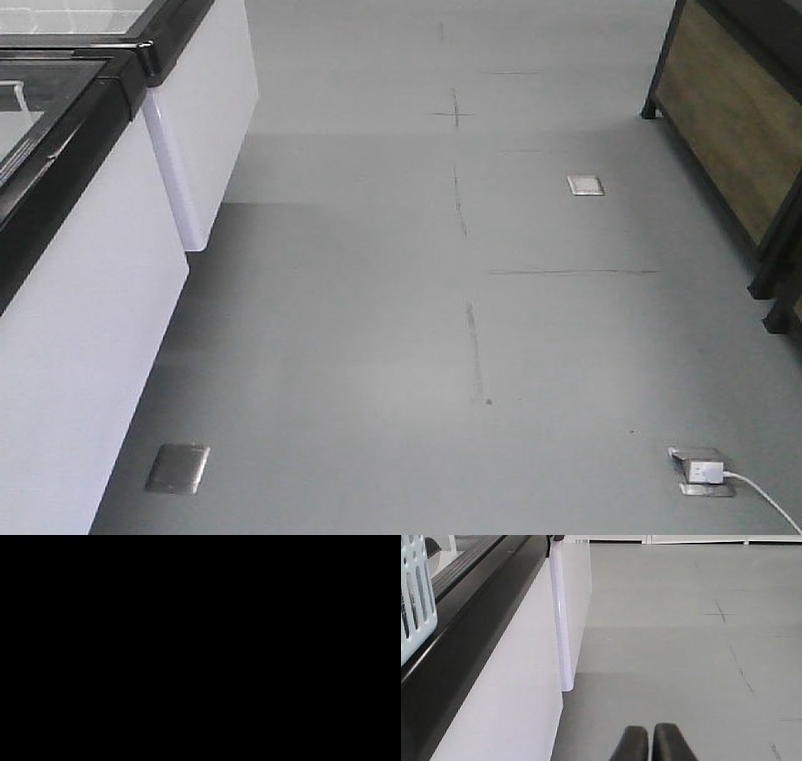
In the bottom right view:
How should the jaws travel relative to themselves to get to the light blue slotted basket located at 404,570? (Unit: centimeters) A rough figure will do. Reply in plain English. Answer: Looks like 18 centimetres to the left, 1 centimetre up and 23 centimetres forward.
